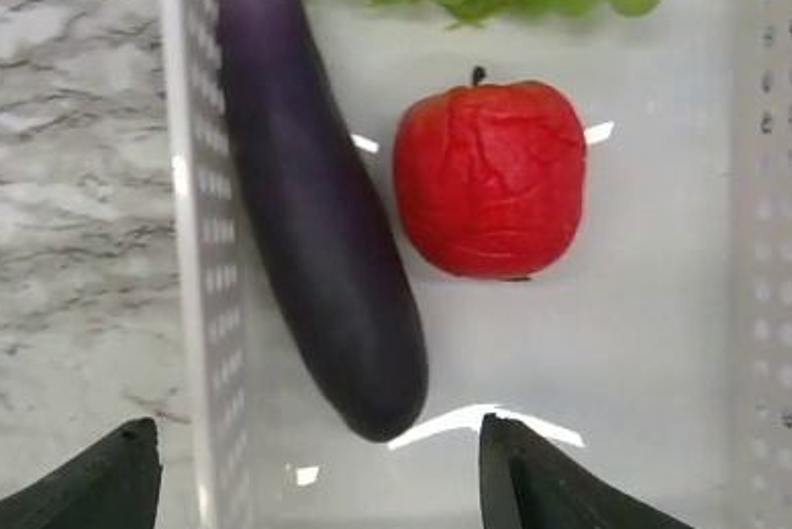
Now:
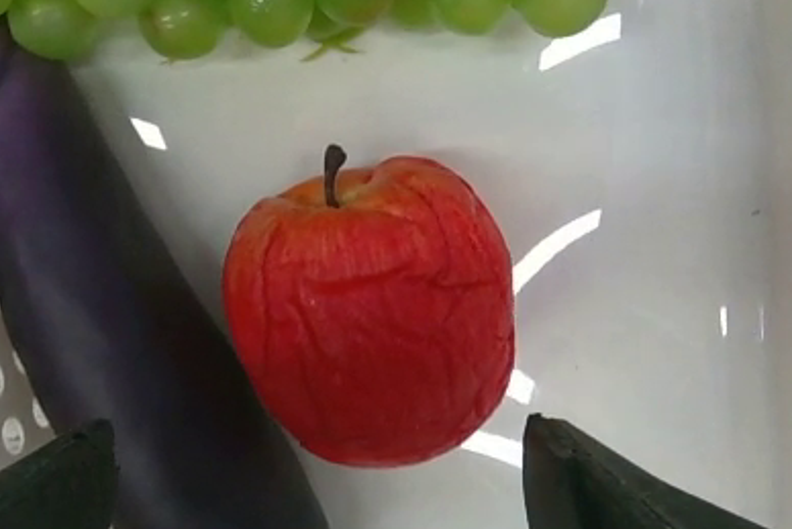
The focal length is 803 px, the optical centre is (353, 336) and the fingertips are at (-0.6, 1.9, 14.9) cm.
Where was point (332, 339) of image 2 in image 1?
[494, 153]
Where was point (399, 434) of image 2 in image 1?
[520, 232]
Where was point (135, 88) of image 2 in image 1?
[336, 26]
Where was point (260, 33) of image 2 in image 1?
out of view
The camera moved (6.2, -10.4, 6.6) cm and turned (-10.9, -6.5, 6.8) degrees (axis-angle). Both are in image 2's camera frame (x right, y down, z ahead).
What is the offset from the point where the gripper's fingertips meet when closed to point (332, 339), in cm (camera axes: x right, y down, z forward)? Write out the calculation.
In image 1: (494, 153)
Lens distortion: small
Corrected for the turn = (494, 153) rotated by (10.9, 6.5, -6.8) degrees = (569, -48)
Disparity in y = -48 - 339 = -387 px
Pixels from centre = -48 - 336 = -384 px
Depth = (focal length * move down - pixels from centre * move ahead) / disparity = (803 * (-10.4) - (-384) * 6.6) / (-387) = (-8351.2 - (-2534.4)) / (-387) = -5816.8 / (-387) = 15.0 cm
Right of the camera = (x - centre x) * depth / focal length = (332 - 353) * 15.0 / 803 = -0.4 cm
Down from the camera = (y - centre y) * depth / focal length = (339 - 336) * 15.0 / 803 = 0.1 cm
Offset = (right, down, depth) - fingertips = (-0.4, 0.1, 15.0) - (-0.6, 1.9, 14.9) = (0.2, -1.8, 0.1) cm
If I closed now, would that point be between the fingertips? no
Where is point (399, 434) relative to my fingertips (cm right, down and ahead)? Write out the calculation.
In image 1: (520, 232)
Lens distortion: small
Corrected for the turn = (520, 232) rotated by (10.9, 6.5, -6.8) degrees = (604, 38)
Disparity in y = 38 - 434 = -396 px
Pixels from centre = 38 - 336 = -298 px
Depth = (focal length * move down - pixels from centre * move ahead) / disparity = (803 * (-10.4) - (-298) * 6.6) / (-396) = (-8351.2 - (-1966.8)) / (-396) = -6384.4 / (-396) = 16.1 cm
Right of the camera = (x - centre x) * depth / focal length = (399 - 353) * 16.1 / 803 = 0.9 cm
Down from the camera = (y - centre y) * depth / focal length = (434 - 336) * 16.1 / 803 = 2.0 cm
Offset = (right, down, depth) - fingertips = (0.9, 2.0, 16.1) - (-0.6, 1.9, 14.9) = (1.5, 0.1, 1.2) cm
If I closed now, would that point be between the fingertips? maybe
